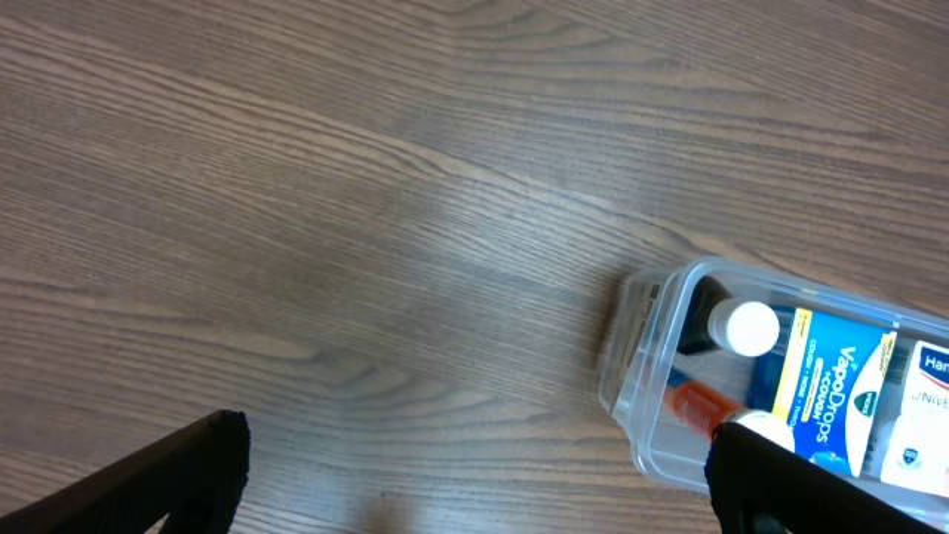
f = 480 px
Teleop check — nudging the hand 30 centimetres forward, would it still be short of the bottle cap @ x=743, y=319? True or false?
false
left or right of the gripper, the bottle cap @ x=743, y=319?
Going by the photo, right.
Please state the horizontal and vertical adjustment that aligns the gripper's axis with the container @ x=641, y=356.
The sideways and vertical offset from the gripper's axis to the container @ x=641, y=356 is 9.7 centimetres to the right and 9.8 centimetres down.
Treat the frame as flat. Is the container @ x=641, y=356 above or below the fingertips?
The container @ x=641, y=356 appears above the fingertips in the frame.
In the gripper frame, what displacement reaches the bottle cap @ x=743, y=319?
You'd move 14.1 centimetres to the right, 6.4 centimetres down and 14.6 centimetres forward.
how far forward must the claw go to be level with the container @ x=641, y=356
16.0 centimetres ahead.
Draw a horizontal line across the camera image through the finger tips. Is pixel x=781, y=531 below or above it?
Pixel x=781, y=531 appears below the finger tips in the camera image.
